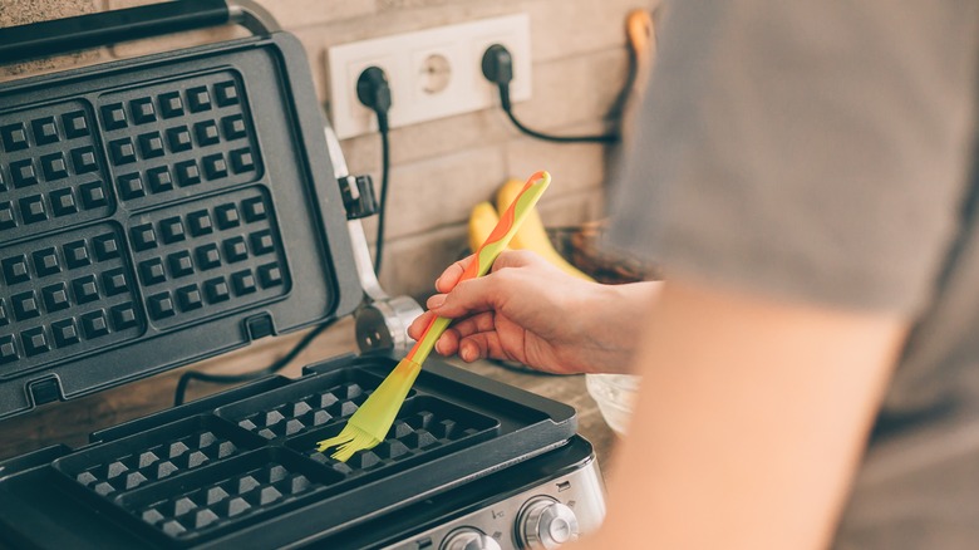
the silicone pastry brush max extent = 19.0 centimetres
